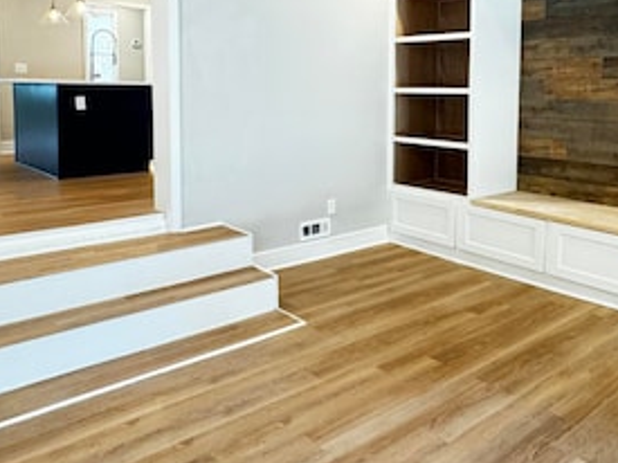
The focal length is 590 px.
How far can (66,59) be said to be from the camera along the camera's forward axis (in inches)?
331

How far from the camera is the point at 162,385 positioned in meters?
2.88

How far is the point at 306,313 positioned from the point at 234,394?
0.88m

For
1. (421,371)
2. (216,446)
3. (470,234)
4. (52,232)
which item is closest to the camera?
(216,446)

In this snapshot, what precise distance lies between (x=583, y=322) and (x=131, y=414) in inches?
92.7

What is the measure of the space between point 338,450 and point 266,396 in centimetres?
49

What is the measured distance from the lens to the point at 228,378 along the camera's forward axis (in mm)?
2904

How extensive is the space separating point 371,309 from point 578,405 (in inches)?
52.8

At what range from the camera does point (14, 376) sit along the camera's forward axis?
289 cm

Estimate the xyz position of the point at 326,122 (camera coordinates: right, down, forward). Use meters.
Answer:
(0.16, -0.83, 4.34)

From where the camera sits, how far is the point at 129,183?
5.46 m

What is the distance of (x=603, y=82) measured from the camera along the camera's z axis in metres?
3.75

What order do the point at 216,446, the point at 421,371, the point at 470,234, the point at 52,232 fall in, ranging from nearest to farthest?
the point at 216,446, the point at 421,371, the point at 52,232, the point at 470,234

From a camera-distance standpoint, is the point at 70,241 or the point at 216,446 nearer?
the point at 216,446

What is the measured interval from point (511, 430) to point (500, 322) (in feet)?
3.40

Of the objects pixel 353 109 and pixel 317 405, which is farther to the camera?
pixel 353 109

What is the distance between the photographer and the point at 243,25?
3758mm

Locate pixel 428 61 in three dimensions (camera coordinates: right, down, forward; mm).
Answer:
(1049, -1477, 4827)

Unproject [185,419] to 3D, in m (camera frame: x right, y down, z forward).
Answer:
(-0.46, 0.71, 2.61)

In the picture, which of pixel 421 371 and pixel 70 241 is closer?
pixel 421 371

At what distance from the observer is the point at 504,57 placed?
4161 millimetres

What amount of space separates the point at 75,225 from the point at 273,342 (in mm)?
1382

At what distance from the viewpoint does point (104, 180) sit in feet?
18.5
